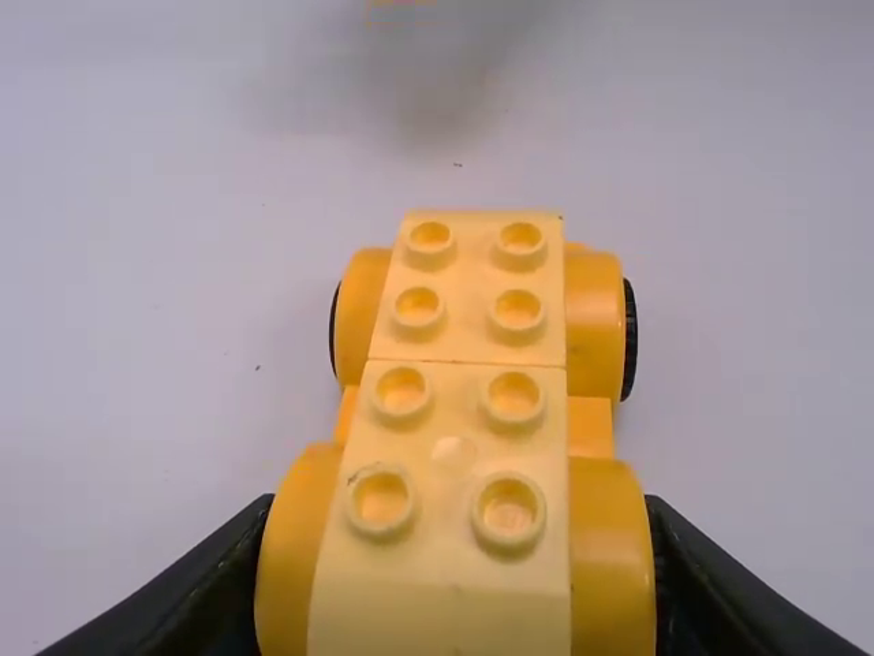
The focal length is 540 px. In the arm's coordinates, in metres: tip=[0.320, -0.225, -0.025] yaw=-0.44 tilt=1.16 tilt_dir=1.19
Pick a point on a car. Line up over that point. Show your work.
Car: at (458, 453)
Where the gripper would land: (451, 526)
Error right in the image ≈ 0.005 m
Error up in the image ≈ 0.000 m
Image right, in the arm's axes = (cos(yaw), sin(yaw)) = (cos(-0.44), sin(-0.44)) = (0.905, -0.426)
Image up, in the arm's axes = (-sin(yaw), cos(yaw)) = (0.426, 0.905)
Move = error right × image right + error up × image up = 0.005 × (0.905, -0.426) + 0.000 × (0.426, 0.905) = (0.005, -0.002) m
New position = tip + move = (0.320, -0.225) + (0.005, -0.002) = (0.325, -0.227) m
Distance to move = √(0.005² + (-0.002)²) = 0.005 m
Lined up already (within 0.02 m)? 0.005 < 0.02, so yes
